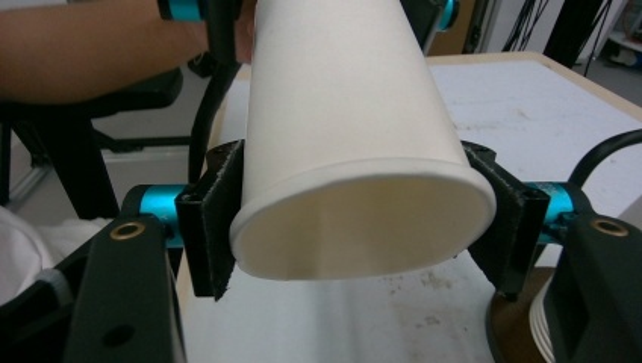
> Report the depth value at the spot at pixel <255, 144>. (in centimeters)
8.5 cm
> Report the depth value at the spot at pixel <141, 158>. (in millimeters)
1528 mm
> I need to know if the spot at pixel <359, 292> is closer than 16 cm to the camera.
no
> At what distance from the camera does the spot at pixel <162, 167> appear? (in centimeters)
148.0 cm
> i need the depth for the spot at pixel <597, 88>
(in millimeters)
492 mm
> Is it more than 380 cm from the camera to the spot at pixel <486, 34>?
no
